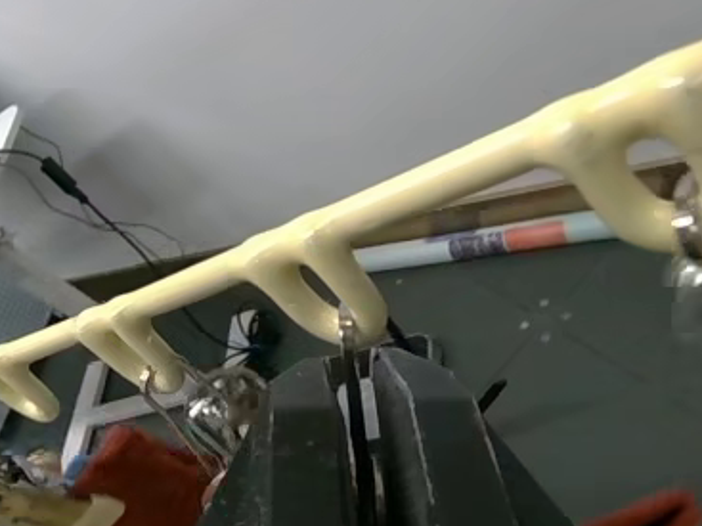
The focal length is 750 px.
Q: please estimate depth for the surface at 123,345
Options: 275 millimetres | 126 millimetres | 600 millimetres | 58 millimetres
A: 126 millimetres
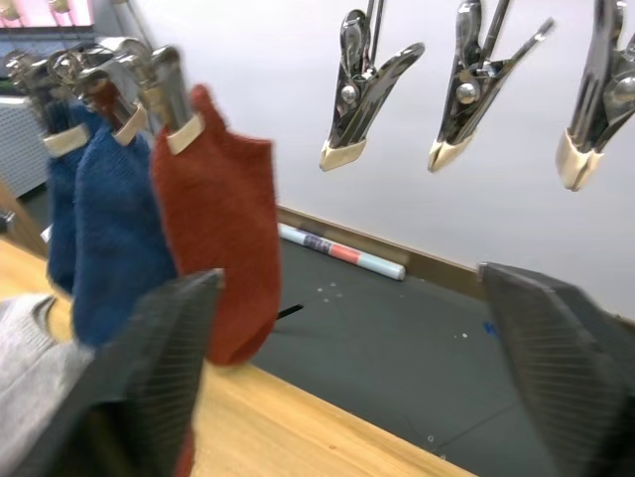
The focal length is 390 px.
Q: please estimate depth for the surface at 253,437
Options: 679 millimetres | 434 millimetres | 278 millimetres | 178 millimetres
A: 278 millimetres
